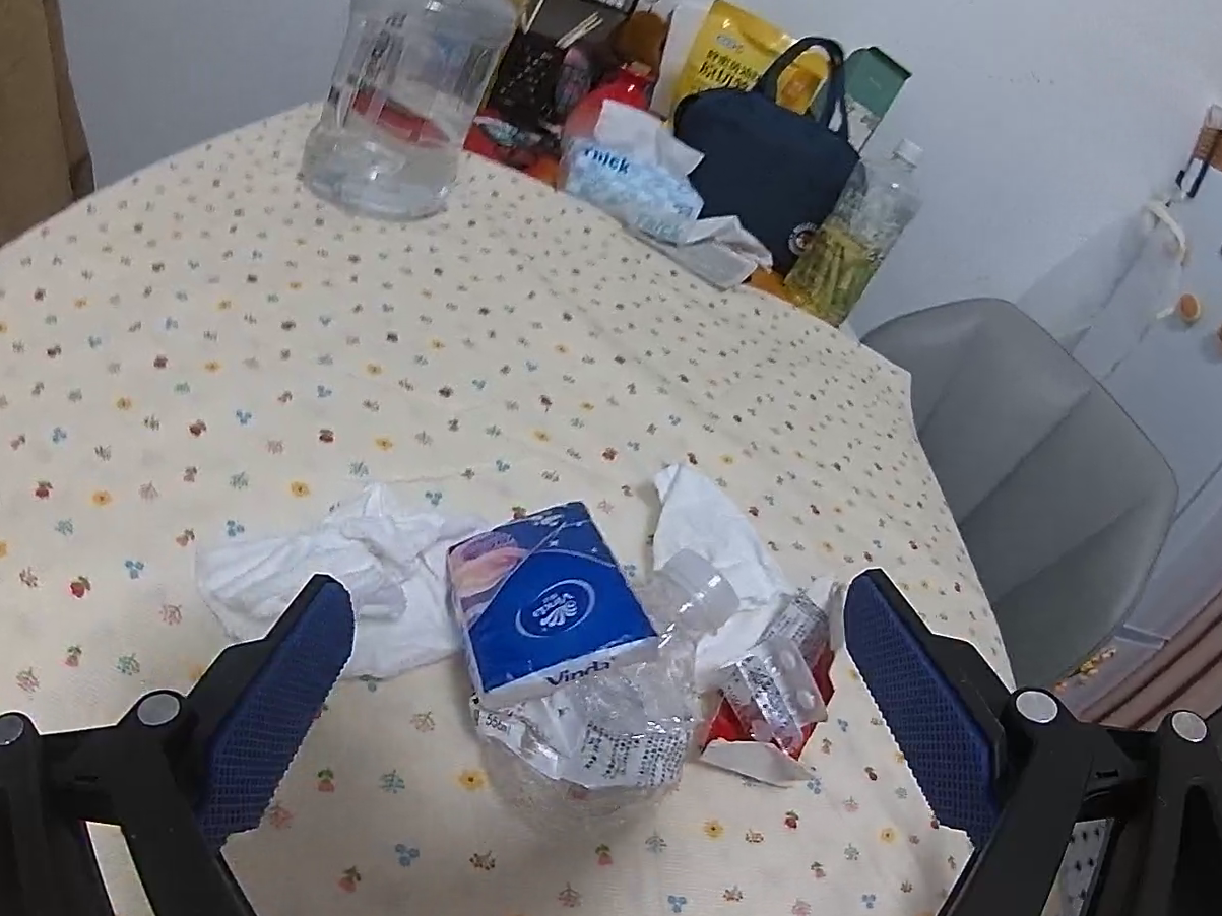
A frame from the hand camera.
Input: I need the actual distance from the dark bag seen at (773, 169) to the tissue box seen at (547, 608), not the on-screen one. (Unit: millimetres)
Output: 628
